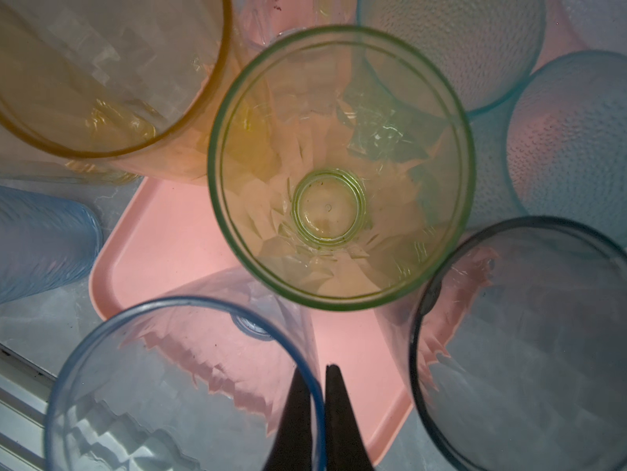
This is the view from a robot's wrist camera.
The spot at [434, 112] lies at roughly 8.5 cm from the camera.
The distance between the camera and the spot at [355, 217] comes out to 20.3 cm.
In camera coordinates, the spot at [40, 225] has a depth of 17.7 cm.
